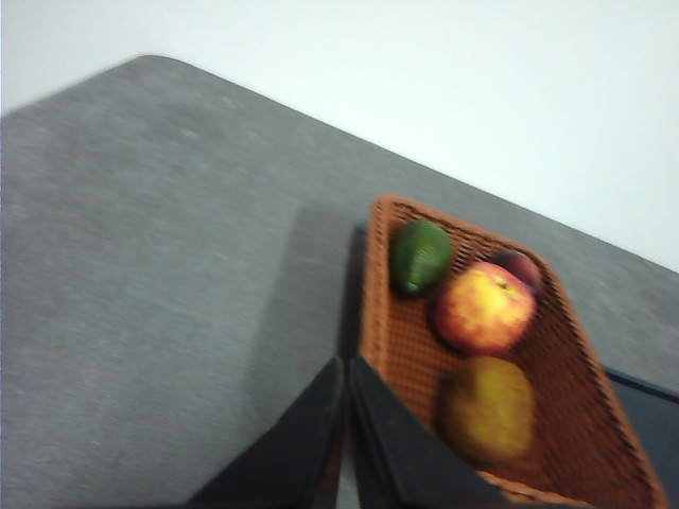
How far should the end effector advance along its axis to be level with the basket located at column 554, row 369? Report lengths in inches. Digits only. 9.0
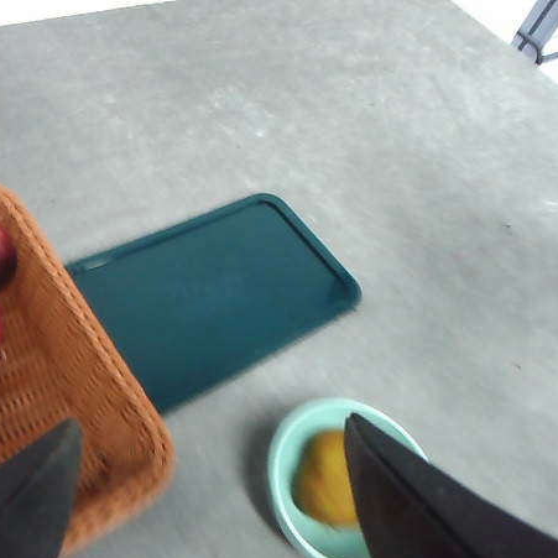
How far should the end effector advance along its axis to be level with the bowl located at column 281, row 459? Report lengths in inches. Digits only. 9.7
